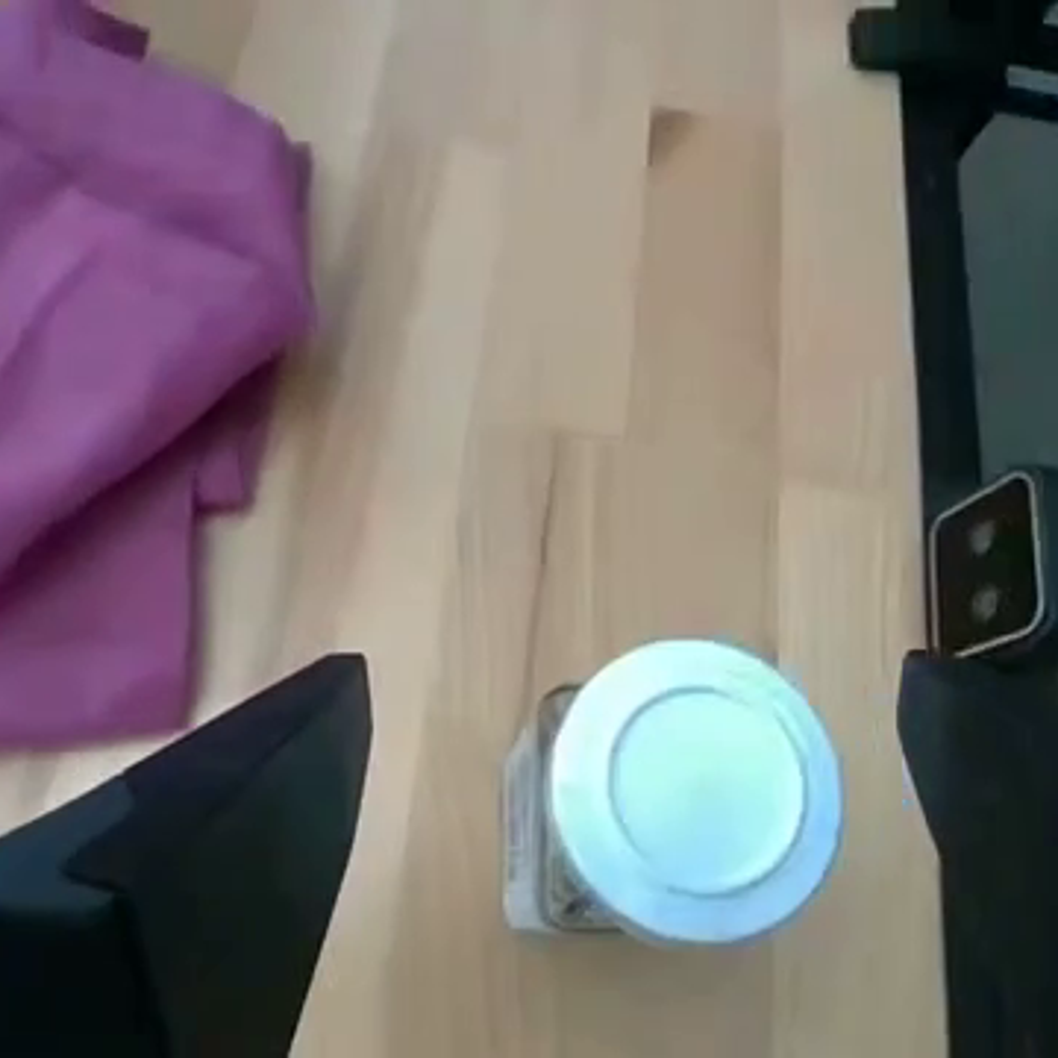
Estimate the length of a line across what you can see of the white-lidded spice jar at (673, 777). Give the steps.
True size ≈ 4.3 cm
Opposite edges: (673, 642), (673, 941)
Size in the image = 941 − 642 = 299 px
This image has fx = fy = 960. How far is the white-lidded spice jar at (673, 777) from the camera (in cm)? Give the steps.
Distance = focal length × true size / size in the image = 960 × 4.3 / 299 = 13.8 cm
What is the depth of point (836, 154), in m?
0.330
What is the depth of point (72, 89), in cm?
26.1
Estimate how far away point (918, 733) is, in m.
0.102
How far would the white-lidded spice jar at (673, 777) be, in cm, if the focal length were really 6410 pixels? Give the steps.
Distance = focal length × true size / size in the image = 6410 × 4.3 / 299 = 92.2 cm
